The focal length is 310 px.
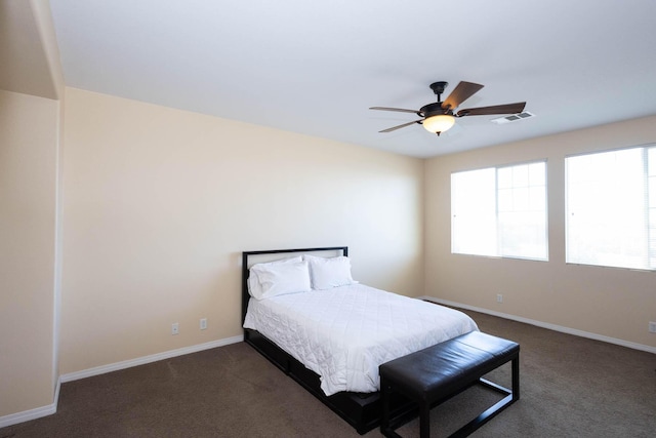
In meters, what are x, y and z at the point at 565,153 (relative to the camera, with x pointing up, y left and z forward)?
(0.86, -3.10, 4.05)

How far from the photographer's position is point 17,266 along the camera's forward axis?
2.16 metres

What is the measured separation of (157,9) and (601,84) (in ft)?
11.3

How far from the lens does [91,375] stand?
2.80 m

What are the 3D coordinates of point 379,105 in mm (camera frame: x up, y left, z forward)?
(1161, -528, 3156)

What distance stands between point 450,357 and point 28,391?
3.01 m

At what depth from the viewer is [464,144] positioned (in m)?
4.68

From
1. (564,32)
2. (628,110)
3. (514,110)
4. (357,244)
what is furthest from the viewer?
(357,244)

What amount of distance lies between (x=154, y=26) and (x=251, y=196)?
6.77 feet

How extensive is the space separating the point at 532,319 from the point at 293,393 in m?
3.61

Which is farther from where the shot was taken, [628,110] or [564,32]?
[628,110]

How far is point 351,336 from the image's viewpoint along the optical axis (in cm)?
229

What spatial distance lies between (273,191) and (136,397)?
7.99ft

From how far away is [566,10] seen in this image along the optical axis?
5.73 feet

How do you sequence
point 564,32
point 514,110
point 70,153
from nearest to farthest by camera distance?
point 564,32 → point 514,110 → point 70,153

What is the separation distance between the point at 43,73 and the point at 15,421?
2.36 meters

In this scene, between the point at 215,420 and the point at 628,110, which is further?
the point at 628,110

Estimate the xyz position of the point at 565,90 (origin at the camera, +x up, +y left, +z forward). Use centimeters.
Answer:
(115, -214, 279)

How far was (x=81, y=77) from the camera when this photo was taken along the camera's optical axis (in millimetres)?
2562

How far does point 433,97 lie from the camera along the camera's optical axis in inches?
116

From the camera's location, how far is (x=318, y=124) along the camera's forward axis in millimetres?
3746

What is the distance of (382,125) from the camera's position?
12.3 ft
